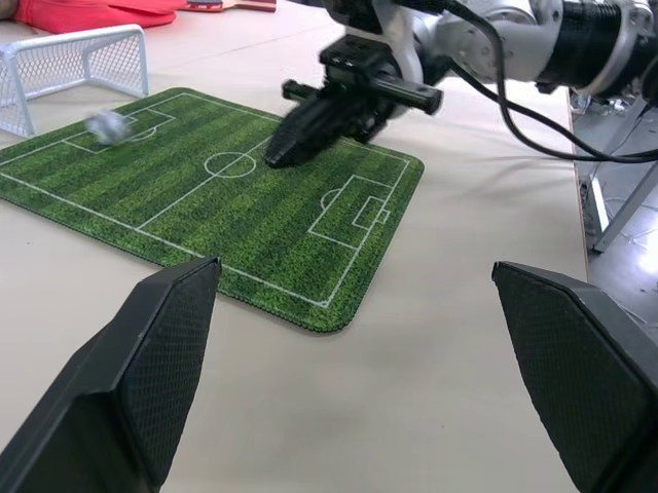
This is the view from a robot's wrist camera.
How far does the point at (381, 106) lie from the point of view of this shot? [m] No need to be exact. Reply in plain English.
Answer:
The camera is separated from the point at (381, 106) by 0.27 m.
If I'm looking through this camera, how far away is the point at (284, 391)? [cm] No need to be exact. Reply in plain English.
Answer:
The z-distance from the camera to the point at (284, 391) is 14 cm.
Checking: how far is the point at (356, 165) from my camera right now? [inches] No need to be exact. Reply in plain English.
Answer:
Along the camera's viewing axis, the point at (356, 165) is 11 in out.
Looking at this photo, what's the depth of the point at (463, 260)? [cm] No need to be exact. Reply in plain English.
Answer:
The camera sees the point at (463, 260) at a depth of 22 cm.
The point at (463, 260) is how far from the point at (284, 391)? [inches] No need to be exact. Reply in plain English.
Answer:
The straight-line distance between the point at (284, 391) and the point at (463, 260) is 5 in.
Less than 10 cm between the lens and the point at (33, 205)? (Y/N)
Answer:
N
